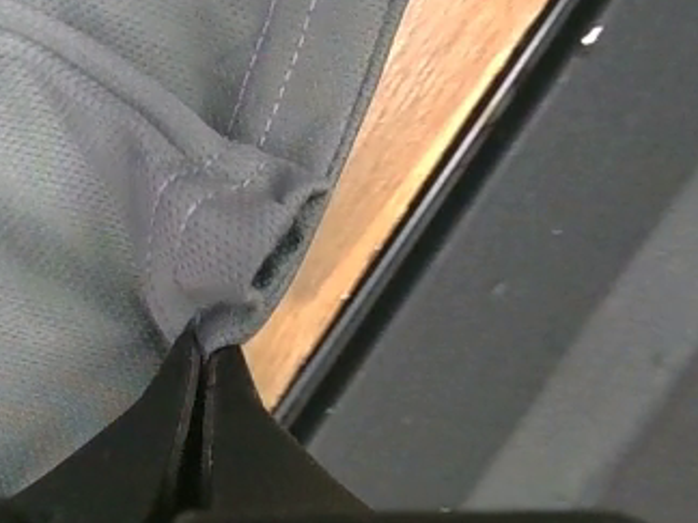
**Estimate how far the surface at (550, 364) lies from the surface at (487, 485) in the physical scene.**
0.029 metres

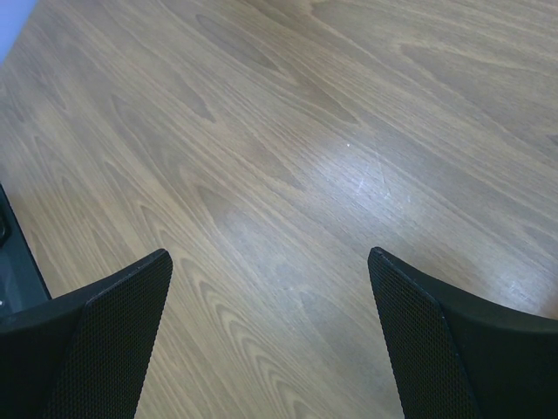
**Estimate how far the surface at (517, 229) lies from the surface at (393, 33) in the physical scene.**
0.187 metres

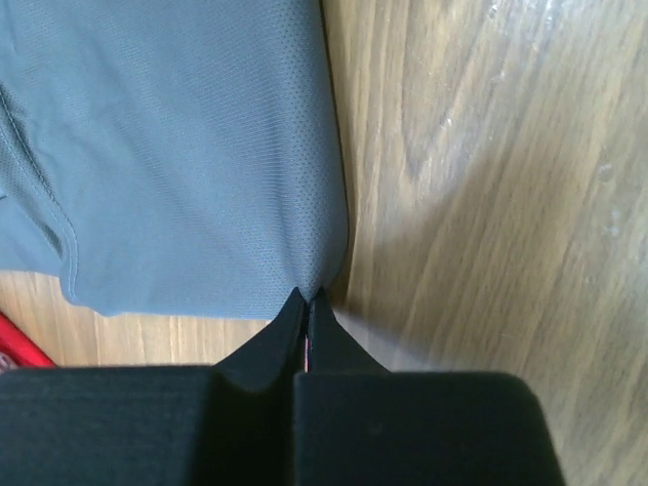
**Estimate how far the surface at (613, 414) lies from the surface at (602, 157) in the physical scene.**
0.071 metres

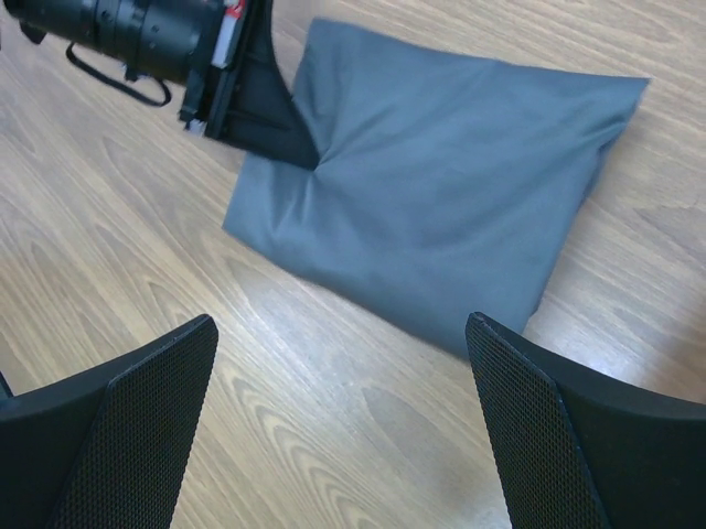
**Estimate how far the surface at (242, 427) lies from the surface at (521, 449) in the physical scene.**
0.273 metres

